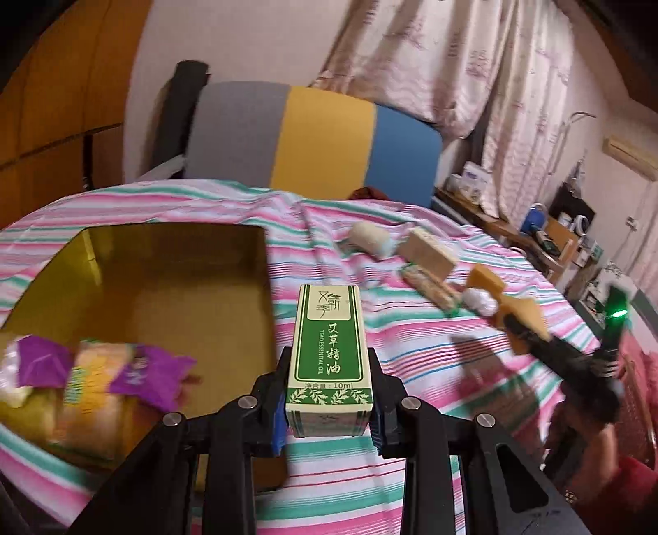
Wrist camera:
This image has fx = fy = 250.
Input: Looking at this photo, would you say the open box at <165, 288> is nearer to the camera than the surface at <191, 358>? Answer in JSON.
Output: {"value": false}
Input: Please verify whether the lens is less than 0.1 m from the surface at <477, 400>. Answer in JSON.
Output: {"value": false}
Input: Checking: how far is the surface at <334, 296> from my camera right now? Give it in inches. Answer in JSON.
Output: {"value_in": 4.7}
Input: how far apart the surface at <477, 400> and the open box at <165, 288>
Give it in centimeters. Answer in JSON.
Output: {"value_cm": 35.6}
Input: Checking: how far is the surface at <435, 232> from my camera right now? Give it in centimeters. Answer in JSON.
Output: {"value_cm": 60.6}
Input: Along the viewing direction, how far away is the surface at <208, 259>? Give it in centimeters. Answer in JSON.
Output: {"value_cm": 29.3}
